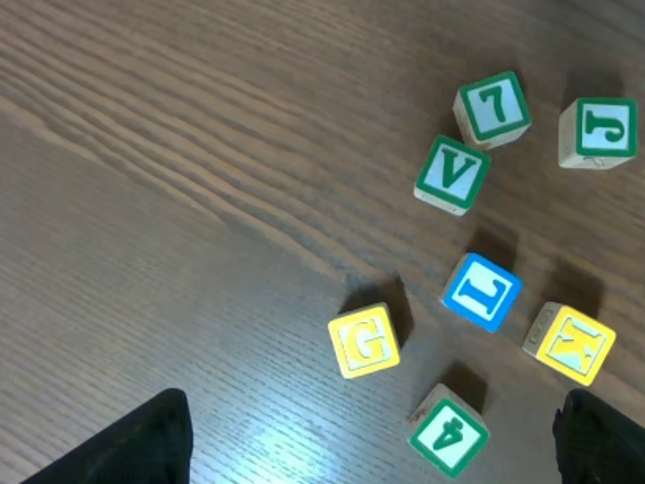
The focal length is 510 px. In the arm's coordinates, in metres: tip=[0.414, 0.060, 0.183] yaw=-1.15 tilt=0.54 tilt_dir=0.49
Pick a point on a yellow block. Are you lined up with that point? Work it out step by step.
Yellow block: at (363, 340)
Where the gripper would land: (378, 334)
Offset right in the picture ~ -0.008 m
Offset up in the picture ~ -0.003 m
Picture right, in the arm's axes = (cos(yaw), sin(yaw)) = (cos(-1.15), sin(-1.15)) = (0.408, -0.913)
Picture up, in the arm's axes = (-sin(yaw), cos(yaw)) = (0.913, 0.408)
Move = offset right * picture right + offset up * picture up = -0.008 * (0.408, -0.913) + (-0.003) * (0.913, 0.408) = (-0.006, 0.006) m
Target = tip + move = (0.414, 0.060) + (-0.006, 0.006) = (0.408, 0.066) m
Length of the move = sqrt((-0.006)**2 + 0.006**2) = 0.008 m
Lined up (within 0.02 m)? 0.008 < 0.02, so yes
